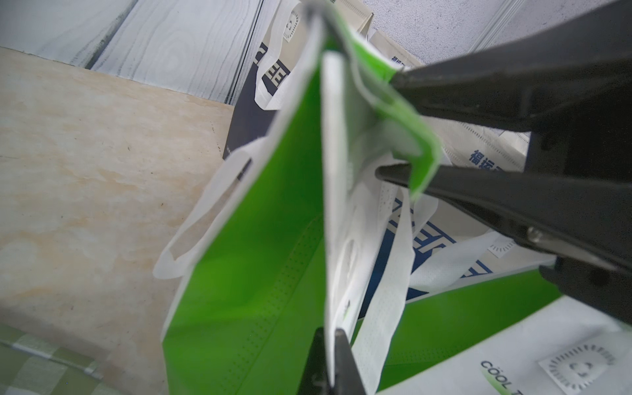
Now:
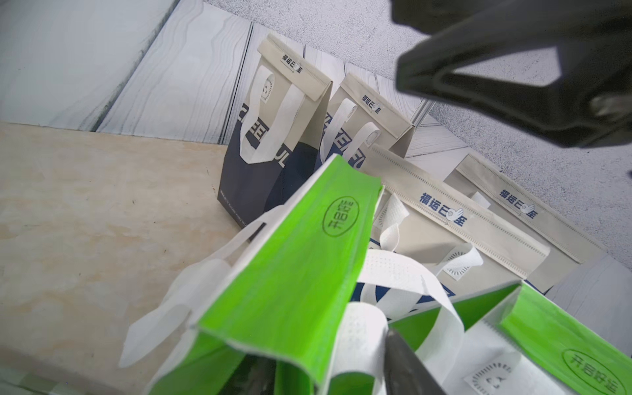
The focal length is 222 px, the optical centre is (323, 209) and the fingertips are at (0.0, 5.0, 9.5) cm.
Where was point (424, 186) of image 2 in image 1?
[477, 141]
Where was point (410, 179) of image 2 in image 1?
[462, 132]
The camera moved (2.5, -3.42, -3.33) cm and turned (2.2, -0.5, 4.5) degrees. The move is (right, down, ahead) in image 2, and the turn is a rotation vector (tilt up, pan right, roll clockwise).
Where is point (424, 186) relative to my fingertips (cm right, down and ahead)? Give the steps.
Match in image 1: (477, 141)
Lens distortion: small
With the camera's turn undone = (477, 141) rotated by (-2.2, 0.5, -4.5) degrees = (473, 138)
Disparity in x = 473 − 424 = 49 px
Pixels from centre = 473 − 323 = 150 px
Depth = (focal length × move right − pixels from centre × move ahead) ÷ disparity = (222 × 2.5 − 150 × (-3.33)) ÷ 49 = (555 − (-499.5)) ÷ 49 = 1054.5 ÷ 49 = 21.5 cm
Right of the camera = (x − centre x) × depth ÷ focal length = (424 − 323) × 21.5 ÷ 222 = 9.8 cm
Down from the camera = (y − centre y) × depth ÷ focal length = (186 − 209) × 21.5 ÷ 222 = -2.2 cm
From the fingertips = (right, down, depth) − fingertips = (9.8, -2.2, 21.5) − (0.0, 5.0, 9.5) = (9.8, -7.2, 12.0) cm
Between the fingers? no
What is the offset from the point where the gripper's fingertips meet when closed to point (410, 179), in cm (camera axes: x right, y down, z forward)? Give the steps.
Match in image 1: (462, 132)
Lens distortion: small
With the camera's turn undone = (462, 132) rotated by (-2.2, 0.5, -4.5) degrees = (457, 130)
Disparity in y = 130 − 179 = -49 px
Pixels from centre = 130 − 209 = -79 px
Depth = (focal length × move down − pixels from centre × move ahead) ÷ disparity = (222 × (-3.42) − (-79) × (-3.33)) ÷ (-49) = (-759.24 − 263.07) ÷ (-49) = -1022.31 ÷ (-49) = 20.9 cm
Right of the camera = (x − centre x) × depth ÷ focal length = (410 − 323) × 20.9 ÷ 222 = 8.2 cm
Down from the camera = (y − centre y) × depth ÷ focal length = (179 − 209) × 20.9 ÷ 222 = -2.8 cm
From the fingertips = (right, down, depth) − fingertips = (8.2, -2.8, 20.9) − (0.0, 5.0, 9.5) = (8.2, -7.8, 11.4) cm
Between the fingers? no
